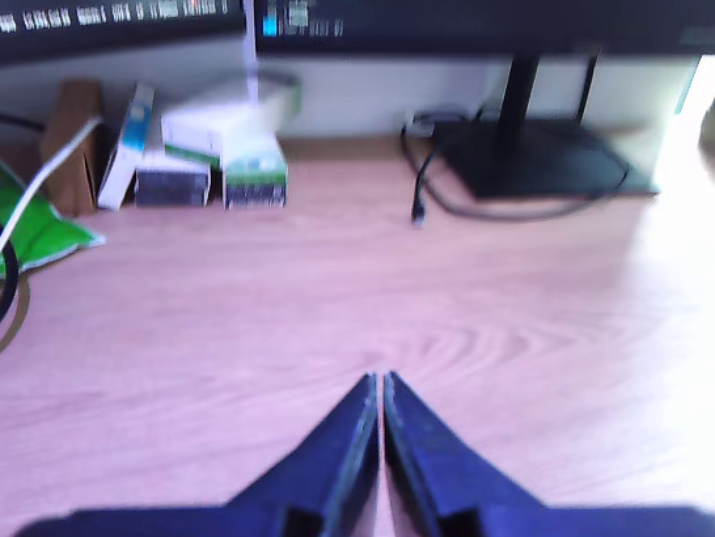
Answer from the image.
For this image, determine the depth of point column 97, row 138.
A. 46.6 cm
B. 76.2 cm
A. 46.6 cm
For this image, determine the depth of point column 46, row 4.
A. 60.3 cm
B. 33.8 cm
B. 33.8 cm
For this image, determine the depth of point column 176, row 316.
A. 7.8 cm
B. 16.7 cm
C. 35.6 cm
C. 35.6 cm
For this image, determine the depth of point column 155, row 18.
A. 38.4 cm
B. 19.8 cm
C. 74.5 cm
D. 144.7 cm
A. 38.4 cm
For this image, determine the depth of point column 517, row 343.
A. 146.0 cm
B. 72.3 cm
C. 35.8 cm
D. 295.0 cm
C. 35.8 cm
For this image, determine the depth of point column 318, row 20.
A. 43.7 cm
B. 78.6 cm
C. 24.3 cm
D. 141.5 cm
A. 43.7 cm
